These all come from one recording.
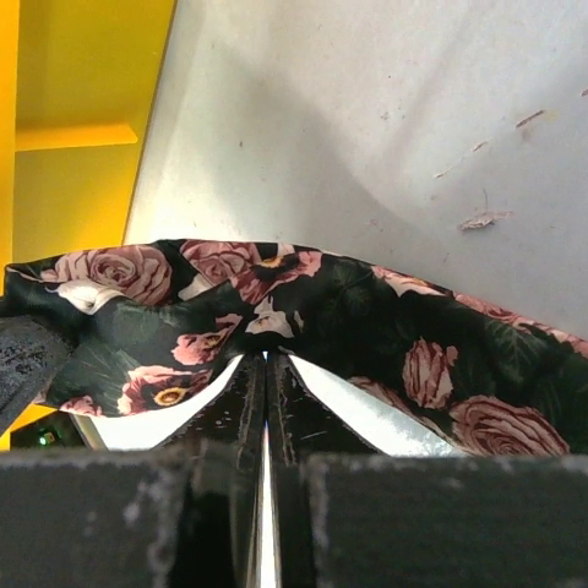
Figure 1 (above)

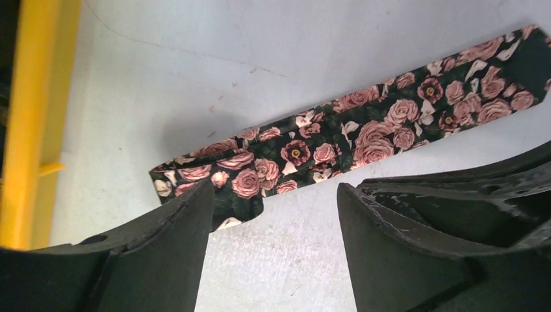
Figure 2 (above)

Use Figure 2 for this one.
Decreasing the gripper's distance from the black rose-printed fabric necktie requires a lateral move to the right.
